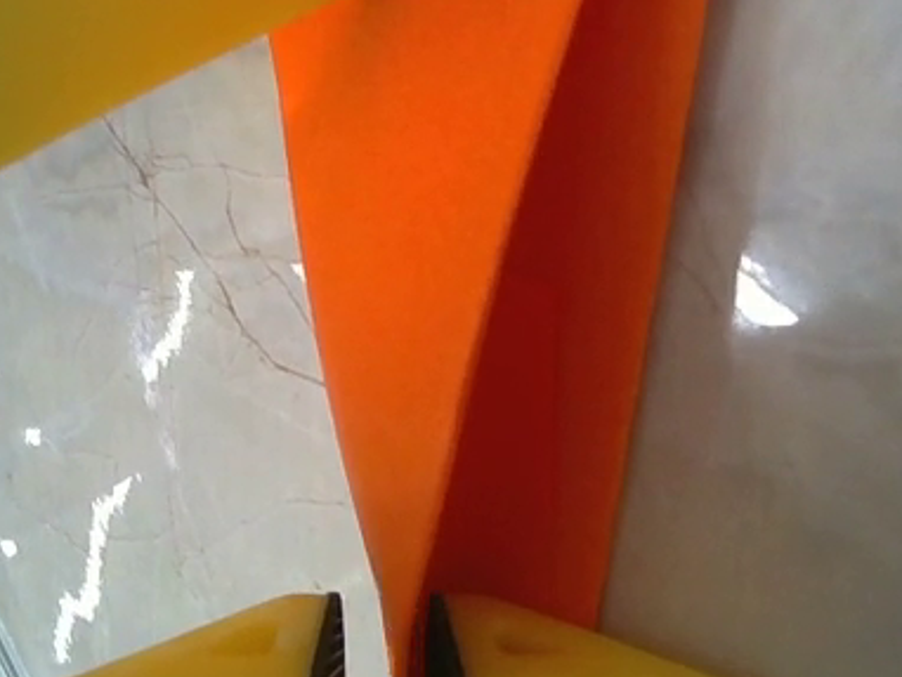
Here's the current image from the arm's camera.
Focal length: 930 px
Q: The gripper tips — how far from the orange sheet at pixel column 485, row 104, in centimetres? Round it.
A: The orange sheet at pixel column 485, row 104 is 5 centimetres away.
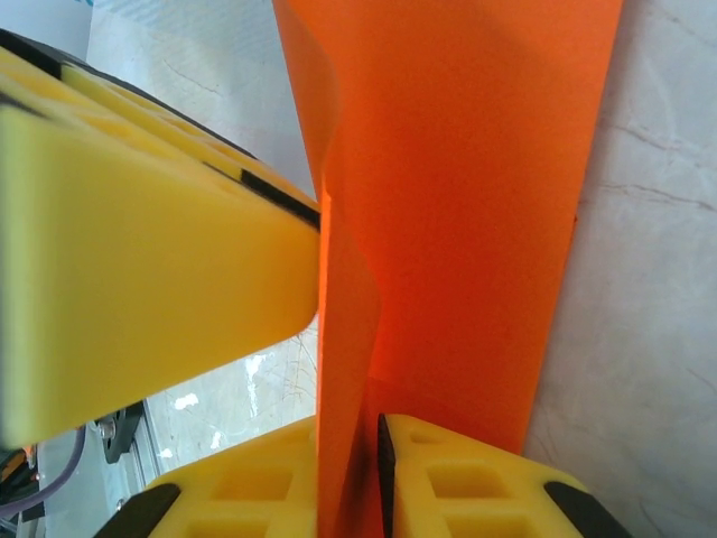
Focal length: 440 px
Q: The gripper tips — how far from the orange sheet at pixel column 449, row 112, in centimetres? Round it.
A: The orange sheet at pixel column 449, row 112 is 7 centimetres away.
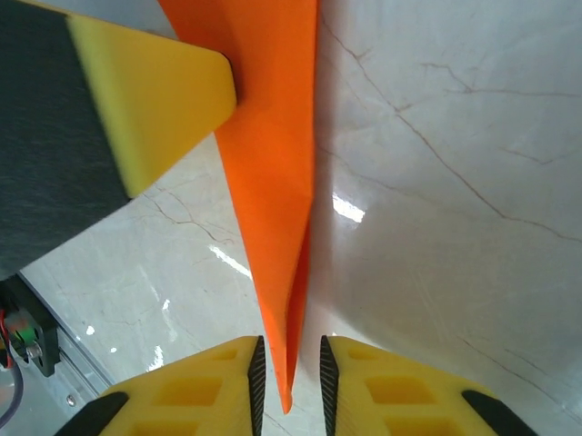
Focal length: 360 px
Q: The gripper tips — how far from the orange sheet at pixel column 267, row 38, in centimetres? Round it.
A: The orange sheet at pixel column 267, row 38 is 8 centimetres away.
